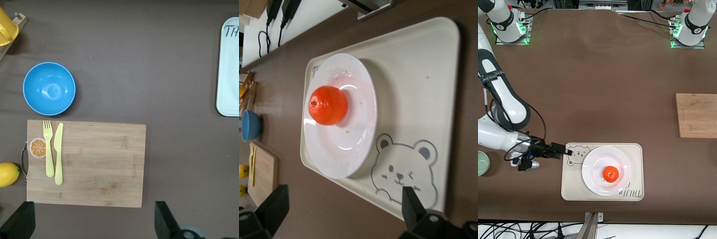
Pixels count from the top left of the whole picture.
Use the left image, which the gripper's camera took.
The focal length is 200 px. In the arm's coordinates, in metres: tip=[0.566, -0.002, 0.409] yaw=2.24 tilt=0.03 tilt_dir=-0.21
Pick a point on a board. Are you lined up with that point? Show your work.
Board: at (85, 163)
Going straight down, the gripper lands at: (107, 135)
Error right in the image ≈ -0.064 m
Error up in the image ≈ -0.077 m
Image right, in the arm's axes = (cos(yaw), sin(yaw)) = (cos(2.24), sin(2.24)) = (-0.620, 0.784)
Image up, in the arm's axes = (-sin(yaw), cos(yaw)) = (-0.784, -0.620)
Move = error right * image right + error up * image up = -0.064 * (-0.620, 0.784) + (-0.077) * (-0.784, -0.620) = (0.100, -0.002) m
Goal = tip + move = (0.566, -0.002) + (0.100, -0.002) = (0.666, -0.004) m
Distance to move = sqrt(0.100^2 + (-0.002)^2) = 0.100 m
Lined up (within 0.02 m)? 0.100 >= 0.02, so no
